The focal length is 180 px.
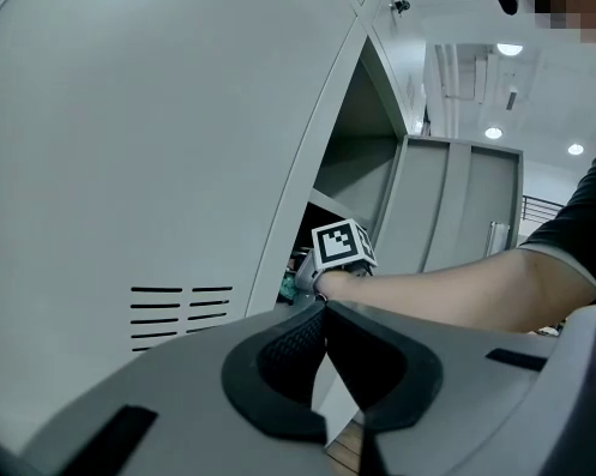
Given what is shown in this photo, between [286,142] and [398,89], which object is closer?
[286,142]

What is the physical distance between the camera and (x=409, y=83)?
27.0cm

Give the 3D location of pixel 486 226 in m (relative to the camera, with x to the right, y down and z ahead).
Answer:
(0.343, -0.012, 0.231)

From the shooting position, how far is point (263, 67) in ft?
0.291

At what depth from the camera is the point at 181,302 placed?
10.4 cm

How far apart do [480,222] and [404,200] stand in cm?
15.7

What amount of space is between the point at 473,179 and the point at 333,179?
35.7cm

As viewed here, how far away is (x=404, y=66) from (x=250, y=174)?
0.415 m

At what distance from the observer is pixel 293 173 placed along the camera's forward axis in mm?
139

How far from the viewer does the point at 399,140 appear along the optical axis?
34.1 cm

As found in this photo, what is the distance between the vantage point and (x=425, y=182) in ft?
1.010

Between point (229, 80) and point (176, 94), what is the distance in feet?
0.105

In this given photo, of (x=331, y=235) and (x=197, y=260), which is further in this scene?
(x=331, y=235)

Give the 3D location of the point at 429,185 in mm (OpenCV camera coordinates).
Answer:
(268, -104, 301)

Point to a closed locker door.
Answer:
[114,151]

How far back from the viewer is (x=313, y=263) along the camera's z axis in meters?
0.254

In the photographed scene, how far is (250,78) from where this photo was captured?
0.285ft

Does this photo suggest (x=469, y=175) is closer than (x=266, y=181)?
No
